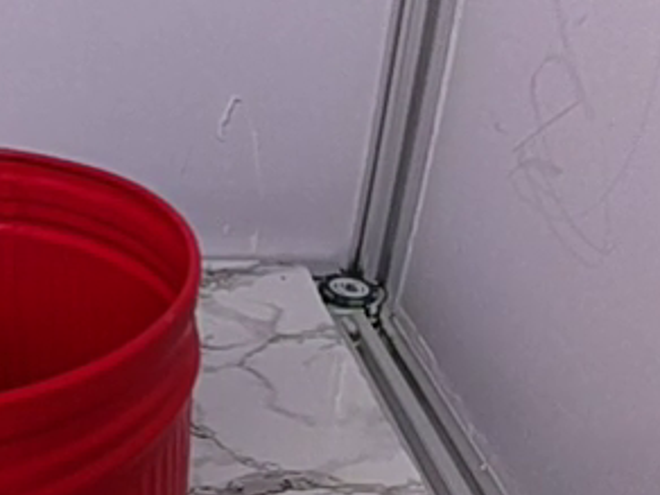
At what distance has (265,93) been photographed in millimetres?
488

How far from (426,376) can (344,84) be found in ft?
0.63

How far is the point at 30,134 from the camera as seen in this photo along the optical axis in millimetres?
454

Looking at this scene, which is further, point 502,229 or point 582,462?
point 502,229

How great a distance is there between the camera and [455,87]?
1.542 ft

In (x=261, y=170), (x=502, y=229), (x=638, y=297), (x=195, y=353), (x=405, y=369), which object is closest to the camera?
(x=195, y=353)

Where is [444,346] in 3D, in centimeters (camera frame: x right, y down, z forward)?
(7.1, 6.1, 47.6)

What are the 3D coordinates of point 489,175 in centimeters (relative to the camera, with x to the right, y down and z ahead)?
(9.0, -4.1, 43.2)

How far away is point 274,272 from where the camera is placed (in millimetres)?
486

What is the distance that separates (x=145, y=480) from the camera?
0.13 meters

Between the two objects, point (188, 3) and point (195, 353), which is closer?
point (195, 353)

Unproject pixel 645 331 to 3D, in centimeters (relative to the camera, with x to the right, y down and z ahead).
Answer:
(13.1, 3.4, 30.4)

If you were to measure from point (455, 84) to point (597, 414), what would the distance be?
226 mm

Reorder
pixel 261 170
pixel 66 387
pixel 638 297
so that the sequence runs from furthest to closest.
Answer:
pixel 261 170 → pixel 638 297 → pixel 66 387

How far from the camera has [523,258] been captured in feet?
1.30

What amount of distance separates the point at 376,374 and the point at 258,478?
13.7 cm

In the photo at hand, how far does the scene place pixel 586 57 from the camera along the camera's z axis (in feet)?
1.13

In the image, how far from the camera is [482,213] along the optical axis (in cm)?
43.8

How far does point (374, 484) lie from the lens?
1.046 feet

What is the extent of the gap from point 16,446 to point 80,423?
11 millimetres

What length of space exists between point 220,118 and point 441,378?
21.3 centimetres

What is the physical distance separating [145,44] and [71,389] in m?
0.38

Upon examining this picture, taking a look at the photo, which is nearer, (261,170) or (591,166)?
(591,166)
